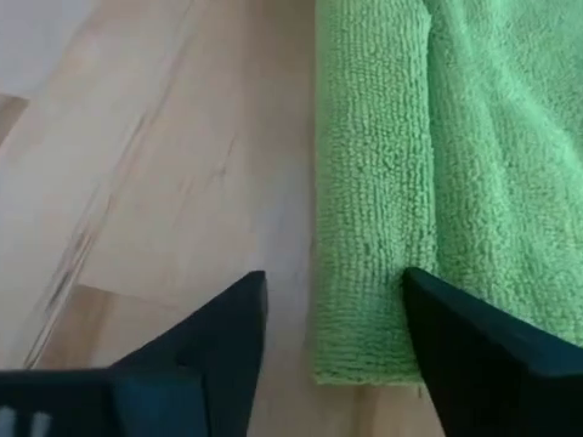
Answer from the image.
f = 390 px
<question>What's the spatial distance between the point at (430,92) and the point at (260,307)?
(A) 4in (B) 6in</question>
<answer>A</answer>
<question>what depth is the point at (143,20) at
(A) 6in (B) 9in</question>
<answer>A</answer>
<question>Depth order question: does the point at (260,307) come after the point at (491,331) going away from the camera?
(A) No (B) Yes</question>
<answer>B</answer>
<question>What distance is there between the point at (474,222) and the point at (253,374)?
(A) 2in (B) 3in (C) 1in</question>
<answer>B</answer>
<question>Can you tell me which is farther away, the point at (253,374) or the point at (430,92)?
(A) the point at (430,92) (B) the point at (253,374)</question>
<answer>A</answer>
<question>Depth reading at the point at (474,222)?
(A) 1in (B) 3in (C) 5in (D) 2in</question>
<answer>C</answer>
